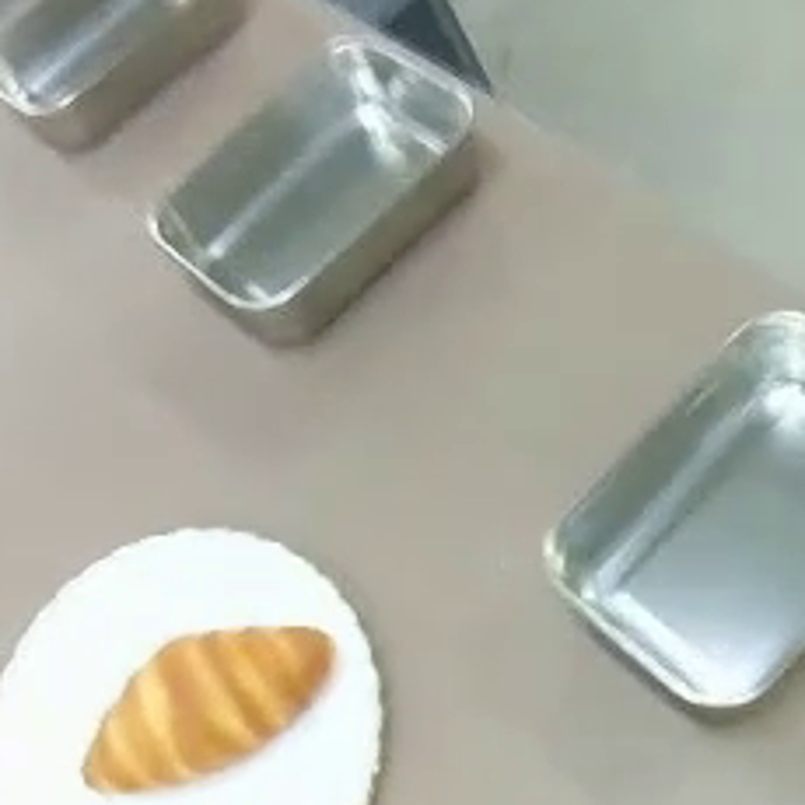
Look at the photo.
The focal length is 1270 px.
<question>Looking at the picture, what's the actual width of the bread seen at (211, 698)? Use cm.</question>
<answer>6.6 centimetres.</answer>
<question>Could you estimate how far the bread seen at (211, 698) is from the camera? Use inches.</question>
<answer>23.2 inches.</answer>
